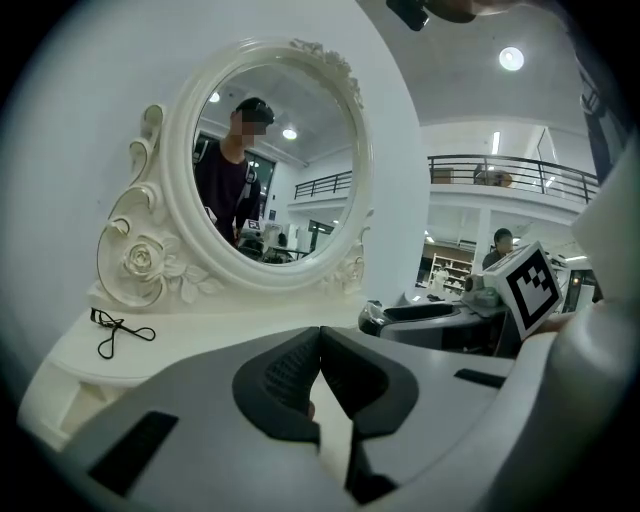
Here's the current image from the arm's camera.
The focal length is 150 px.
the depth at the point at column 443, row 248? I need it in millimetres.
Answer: 4575 millimetres.
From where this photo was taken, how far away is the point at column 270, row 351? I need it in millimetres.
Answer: 66 millimetres.
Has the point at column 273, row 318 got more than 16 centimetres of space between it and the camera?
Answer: Yes.
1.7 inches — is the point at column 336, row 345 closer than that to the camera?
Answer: No.
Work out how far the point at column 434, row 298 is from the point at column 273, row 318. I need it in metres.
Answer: 1.380 metres.
